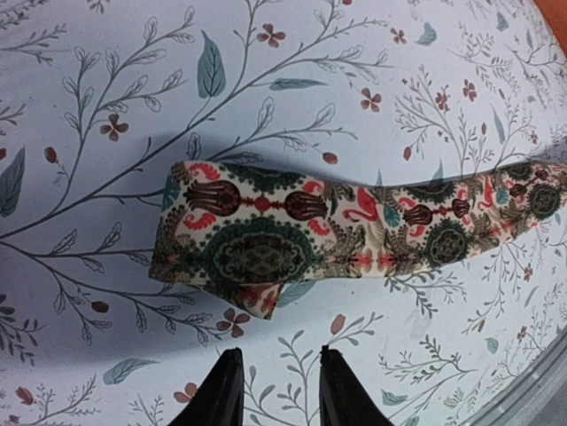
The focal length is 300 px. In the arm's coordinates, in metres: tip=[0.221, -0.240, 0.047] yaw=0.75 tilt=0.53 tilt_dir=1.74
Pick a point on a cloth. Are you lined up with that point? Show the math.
Cloth: pixel (236, 250)
Where the gripper would land: (254, 318)
Offset right in the image ≈ -0.011 m
Offset up in the image ≈ 0.038 m
Image right, in the arm's axes = (cos(yaw), sin(yaw)) = (cos(0.75), sin(0.75)) = (0.732, 0.682)
Image up, in the arm's axes = (-sin(yaw), cos(yaw)) = (-0.682, 0.732)
Move = offset right × image right + offset up × image up = -0.011 × (0.732, 0.682) + 0.038 × (-0.682, 0.732) = (-0.034, 0.020) m
Goal = tip + move = (0.221, -0.240) + (-0.034, 0.020) = (0.187, -0.220) m
Length of the move = √((-0.034)² + 0.020²) = 0.039 m
Lined up (within 0.02 m)? 0.039 ≥ 0.02, so no
